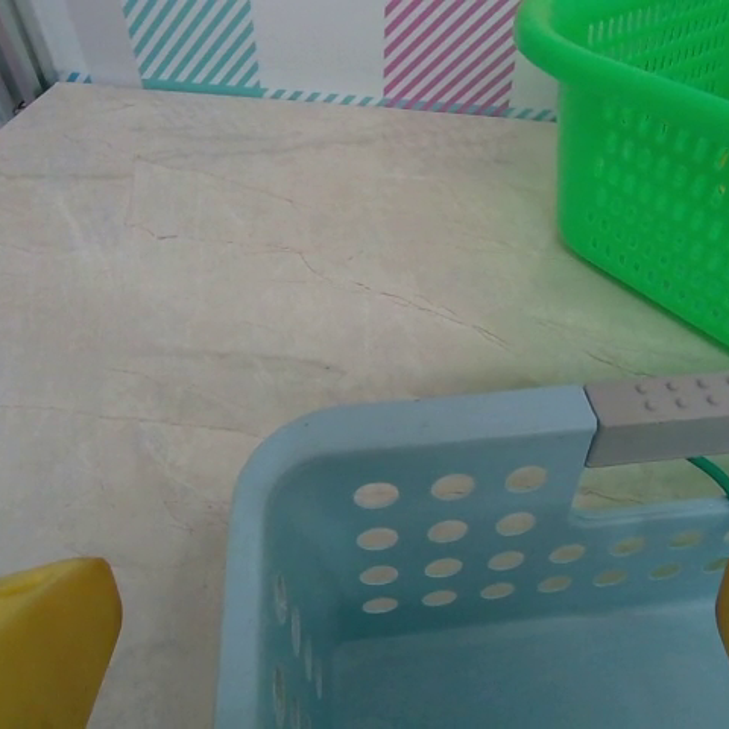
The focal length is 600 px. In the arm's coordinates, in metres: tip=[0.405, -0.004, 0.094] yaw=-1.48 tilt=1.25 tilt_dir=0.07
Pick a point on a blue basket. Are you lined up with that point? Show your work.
Blue basket: pixel (418, 577)
Where the gripper would land if lowered vertically: (396, 724)
Error right in the image ≈ 0.003 m
Error up in the image ≈ 0.023 m
Image right, in the arm's axes = (cos(yaw), sin(yaw)) = (cos(-1.48), sin(-1.48)) = (0.091, -0.996)
Image up, in the arm's axes = (-sin(yaw), cos(yaw)) = (0.996, 0.091)
Move = error right × image right + error up × image up = 0.003 × (0.091, -0.996) + 0.023 × (0.996, 0.091) = (0.023, -0.001) m
Target = tip + move = (0.405, -0.004) + (0.023, -0.001) = (0.428, -0.005) m
Distance to move = √(0.023² + (-0.001)²) = 0.023 m
Lined up (within 0.02 m)? 0.023 ≥ 0.02, so no
